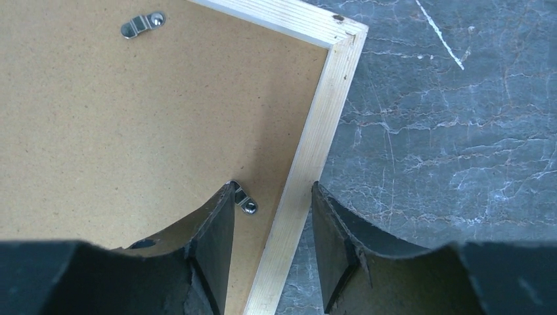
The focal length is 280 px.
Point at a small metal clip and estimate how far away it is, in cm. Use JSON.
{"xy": [142, 23], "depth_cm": 14.1}
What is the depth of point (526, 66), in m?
0.170
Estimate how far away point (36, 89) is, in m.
0.142
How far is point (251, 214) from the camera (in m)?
0.158
